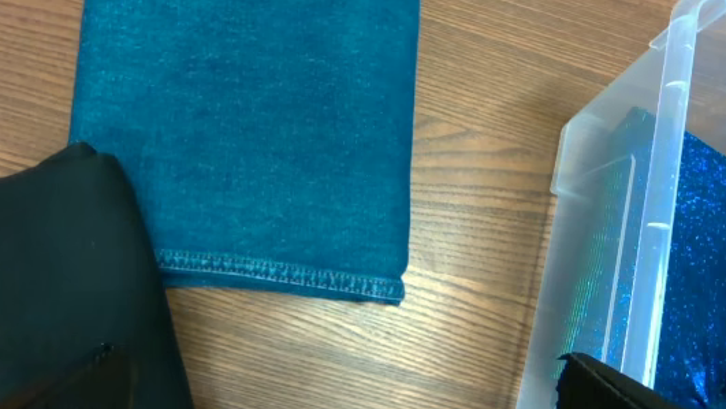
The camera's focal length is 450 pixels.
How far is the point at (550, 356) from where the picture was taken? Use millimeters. 312
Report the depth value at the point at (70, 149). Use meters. 0.23
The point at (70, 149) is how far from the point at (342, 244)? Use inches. 6
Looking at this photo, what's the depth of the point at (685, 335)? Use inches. 11
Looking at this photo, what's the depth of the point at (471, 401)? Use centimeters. 31
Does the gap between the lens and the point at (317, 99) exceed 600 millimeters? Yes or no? no
